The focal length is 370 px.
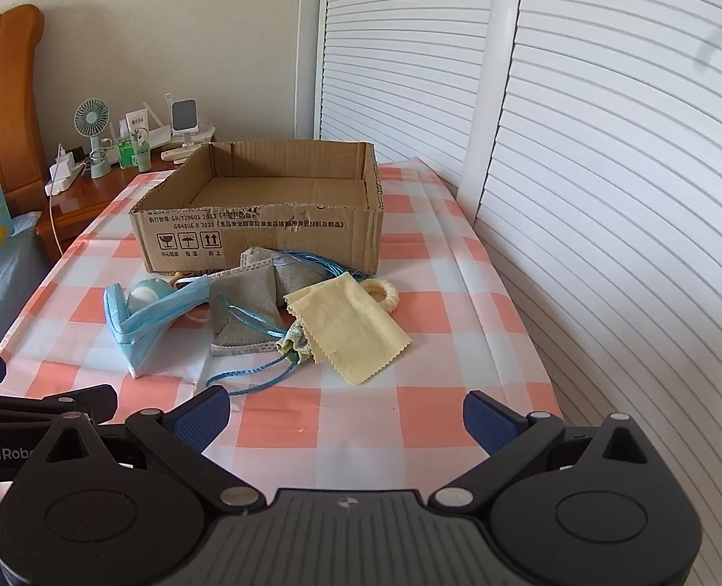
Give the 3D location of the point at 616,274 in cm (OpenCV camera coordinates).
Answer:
(28.4, -2.3, 33.2)

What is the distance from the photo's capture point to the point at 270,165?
20.39 inches

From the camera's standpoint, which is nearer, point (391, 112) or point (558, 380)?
point (558, 380)

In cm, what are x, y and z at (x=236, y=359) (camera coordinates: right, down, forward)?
(-9.9, 5.2, 27.4)

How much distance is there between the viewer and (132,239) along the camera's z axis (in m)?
0.396

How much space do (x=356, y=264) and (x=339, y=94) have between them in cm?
76.9

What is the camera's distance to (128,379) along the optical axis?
0.245 m

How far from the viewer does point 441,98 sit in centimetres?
56.4

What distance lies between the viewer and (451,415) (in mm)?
245

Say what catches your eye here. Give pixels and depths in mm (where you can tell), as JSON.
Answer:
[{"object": "cardboard box", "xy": [263, 236], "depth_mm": 326}, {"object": "cream ring", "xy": [381, 293]}]

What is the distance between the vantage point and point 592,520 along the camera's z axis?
4.6cm

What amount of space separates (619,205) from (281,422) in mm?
385

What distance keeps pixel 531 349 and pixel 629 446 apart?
0.798ft

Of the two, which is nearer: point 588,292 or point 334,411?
point 334,411

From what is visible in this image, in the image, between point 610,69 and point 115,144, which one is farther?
point 115,144

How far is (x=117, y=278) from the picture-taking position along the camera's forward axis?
344 mm

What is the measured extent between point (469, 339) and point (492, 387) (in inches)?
2.03

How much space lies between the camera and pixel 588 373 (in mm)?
390
